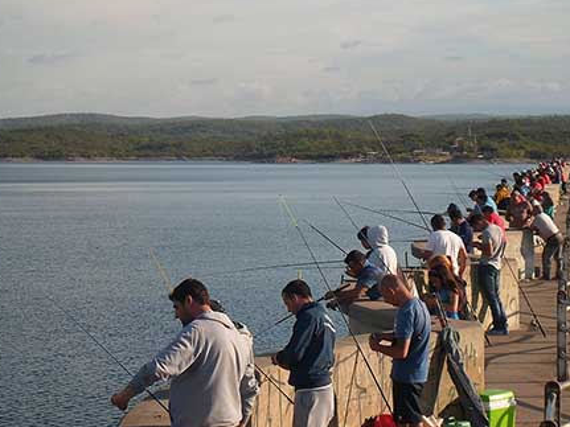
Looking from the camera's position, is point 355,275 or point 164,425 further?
point 355,275

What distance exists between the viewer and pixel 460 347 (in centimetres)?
1021

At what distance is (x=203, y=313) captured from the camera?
6410mm

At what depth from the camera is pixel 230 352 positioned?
6324 millimetres

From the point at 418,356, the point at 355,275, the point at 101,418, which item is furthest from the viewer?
the point at 101,418

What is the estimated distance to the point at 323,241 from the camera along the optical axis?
2019 inches

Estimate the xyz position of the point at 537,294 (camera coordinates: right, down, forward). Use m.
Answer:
(4.24, 1.36, 18.98)

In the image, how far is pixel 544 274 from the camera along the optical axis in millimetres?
21043

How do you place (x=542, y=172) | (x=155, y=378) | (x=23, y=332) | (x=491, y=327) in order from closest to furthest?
(x=155, y=378) < (x=491, y=327) < (x=23, y=332) < (x=542, y=172)

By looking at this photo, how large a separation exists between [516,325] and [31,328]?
15896 millimetres

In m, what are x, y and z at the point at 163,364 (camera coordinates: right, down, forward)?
(-0.65, 0.81, 6.07)

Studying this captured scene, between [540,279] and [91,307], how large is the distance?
14.6 m

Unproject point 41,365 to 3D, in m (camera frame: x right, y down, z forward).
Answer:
(-5.03, 3.14, 23.32)

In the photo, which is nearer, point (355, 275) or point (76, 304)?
point (355, 275)

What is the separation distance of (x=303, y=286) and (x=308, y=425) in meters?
0.95

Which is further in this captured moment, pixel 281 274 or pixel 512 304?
pixel 281 274

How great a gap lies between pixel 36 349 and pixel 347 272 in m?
14.7

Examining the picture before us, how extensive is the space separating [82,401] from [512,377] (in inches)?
388

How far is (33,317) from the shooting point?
99.3 ft

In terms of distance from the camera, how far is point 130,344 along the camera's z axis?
2513cm

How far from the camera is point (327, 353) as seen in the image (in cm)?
738

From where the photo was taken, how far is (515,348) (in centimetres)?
1402

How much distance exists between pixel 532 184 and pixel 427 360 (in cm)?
2375
